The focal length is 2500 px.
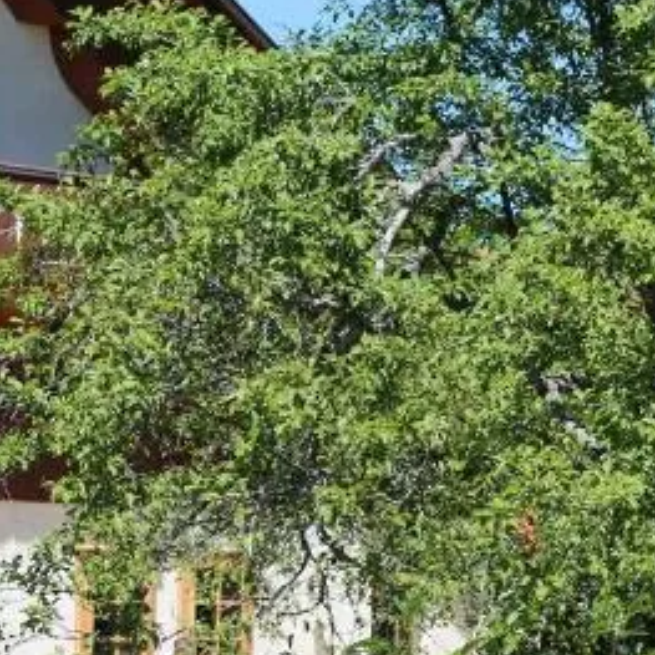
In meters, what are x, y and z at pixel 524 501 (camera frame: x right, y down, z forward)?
(0.83, 0.73, 10.45)

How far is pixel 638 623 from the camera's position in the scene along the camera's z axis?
12911 millimetres

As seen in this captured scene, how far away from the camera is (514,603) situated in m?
10.2

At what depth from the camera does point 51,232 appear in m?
12.6

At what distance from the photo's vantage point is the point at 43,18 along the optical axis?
33.1m

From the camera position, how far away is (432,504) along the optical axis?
34.4 feet

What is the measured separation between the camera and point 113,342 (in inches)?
411

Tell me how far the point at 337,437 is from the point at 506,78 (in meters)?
4.44

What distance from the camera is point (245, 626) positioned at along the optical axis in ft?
35.2

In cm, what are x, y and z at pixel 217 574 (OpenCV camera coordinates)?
(-47, 106, 1075)

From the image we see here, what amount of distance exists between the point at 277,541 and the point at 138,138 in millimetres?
5131

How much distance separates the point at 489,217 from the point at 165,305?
3.43 m

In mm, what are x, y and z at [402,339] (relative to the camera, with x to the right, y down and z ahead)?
(310, 52, 10357)

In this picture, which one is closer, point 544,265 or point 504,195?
point 544,265

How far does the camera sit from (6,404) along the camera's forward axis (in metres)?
11.9

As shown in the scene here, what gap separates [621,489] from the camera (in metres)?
10.4

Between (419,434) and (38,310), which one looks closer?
(419,434)

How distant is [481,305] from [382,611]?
4.73 feet

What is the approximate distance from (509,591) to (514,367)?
3.67 feet

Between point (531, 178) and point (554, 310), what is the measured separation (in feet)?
6.16

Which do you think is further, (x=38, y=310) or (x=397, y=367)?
(x=38, y=310)
